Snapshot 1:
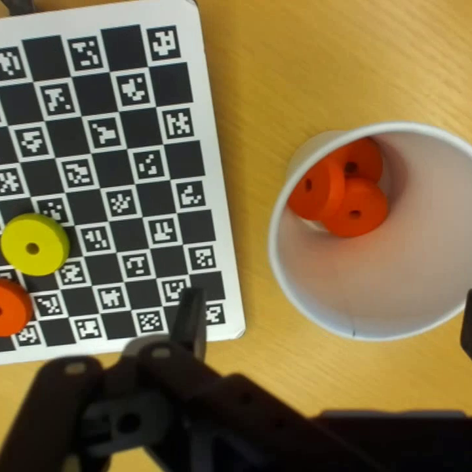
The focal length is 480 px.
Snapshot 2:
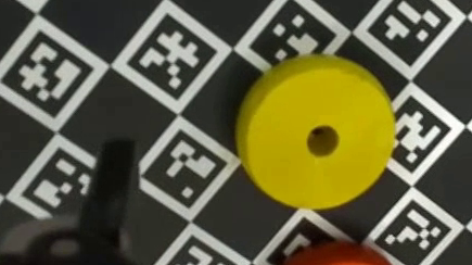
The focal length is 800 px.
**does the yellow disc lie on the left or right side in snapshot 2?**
right

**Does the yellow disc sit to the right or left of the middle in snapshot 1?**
left

